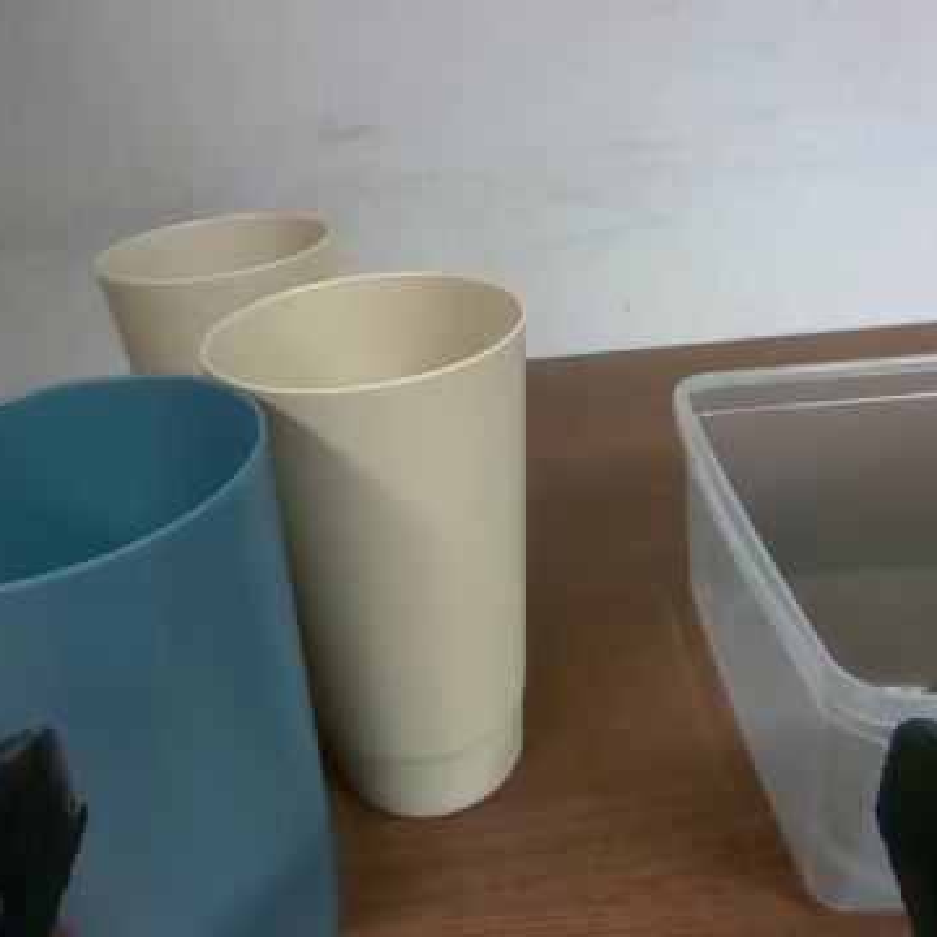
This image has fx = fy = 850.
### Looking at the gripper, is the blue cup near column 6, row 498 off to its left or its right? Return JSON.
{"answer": "left"}

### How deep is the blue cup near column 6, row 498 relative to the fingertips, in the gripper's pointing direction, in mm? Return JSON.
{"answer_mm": 117}

